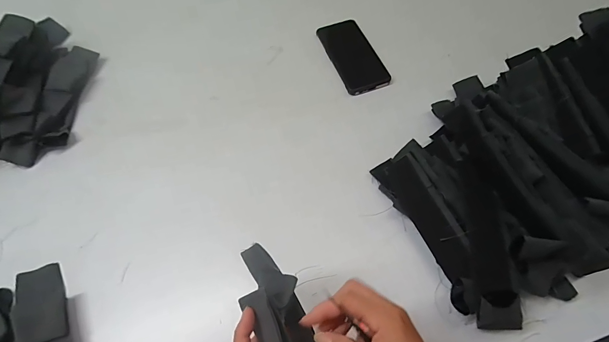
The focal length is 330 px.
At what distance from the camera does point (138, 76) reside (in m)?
0.61

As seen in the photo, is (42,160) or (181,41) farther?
(181,41)

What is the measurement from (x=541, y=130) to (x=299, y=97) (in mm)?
360

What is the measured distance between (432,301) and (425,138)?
0.23 metres

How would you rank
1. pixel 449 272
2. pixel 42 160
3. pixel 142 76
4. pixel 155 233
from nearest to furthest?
pixel 449 272
pixel 155 233
pixel 42 160
pixel 142 76

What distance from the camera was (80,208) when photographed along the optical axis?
1.589 feet

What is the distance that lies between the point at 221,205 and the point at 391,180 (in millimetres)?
266

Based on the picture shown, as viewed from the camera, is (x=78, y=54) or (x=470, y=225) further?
(x=78, y=54)

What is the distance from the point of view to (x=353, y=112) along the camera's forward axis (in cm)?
55.0

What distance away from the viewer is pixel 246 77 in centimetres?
60.2

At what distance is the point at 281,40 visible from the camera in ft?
2.12

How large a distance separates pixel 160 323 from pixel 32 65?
50.2cm

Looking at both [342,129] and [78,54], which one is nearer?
[342,129]

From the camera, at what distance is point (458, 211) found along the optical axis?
0.39m

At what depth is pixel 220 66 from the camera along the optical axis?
61.6 cm

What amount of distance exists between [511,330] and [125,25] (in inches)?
33.18

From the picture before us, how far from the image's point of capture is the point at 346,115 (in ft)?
1.80

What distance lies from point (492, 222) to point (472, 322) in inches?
4.57

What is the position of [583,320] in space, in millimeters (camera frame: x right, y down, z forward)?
(320, 171, 362)

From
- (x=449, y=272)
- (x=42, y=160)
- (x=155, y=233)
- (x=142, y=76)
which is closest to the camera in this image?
(x=449, y=272)

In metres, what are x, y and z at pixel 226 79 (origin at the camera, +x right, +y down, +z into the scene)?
(-0.136, -0.163, 0.601)

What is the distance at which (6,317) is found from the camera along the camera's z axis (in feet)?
1.28

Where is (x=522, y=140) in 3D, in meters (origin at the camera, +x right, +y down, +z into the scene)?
(0.240, -0.033, 0.352)
